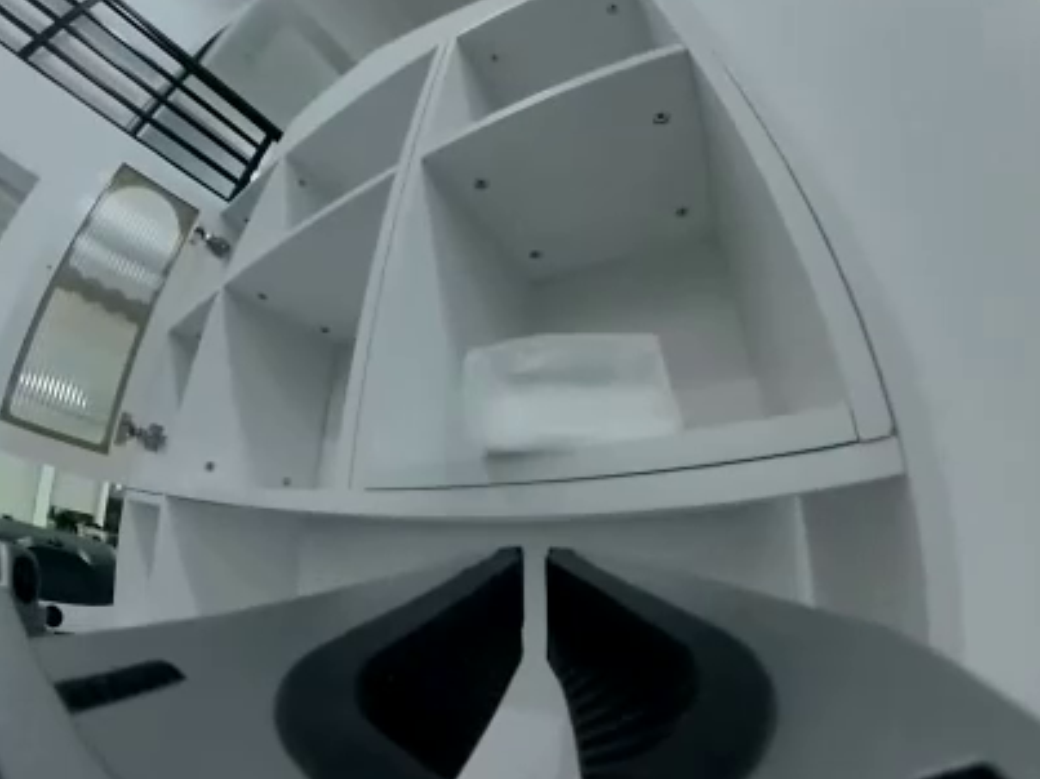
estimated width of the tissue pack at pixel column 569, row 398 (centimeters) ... 6.2
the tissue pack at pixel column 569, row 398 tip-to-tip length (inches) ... 4.3
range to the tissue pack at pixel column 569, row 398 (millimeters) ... 193
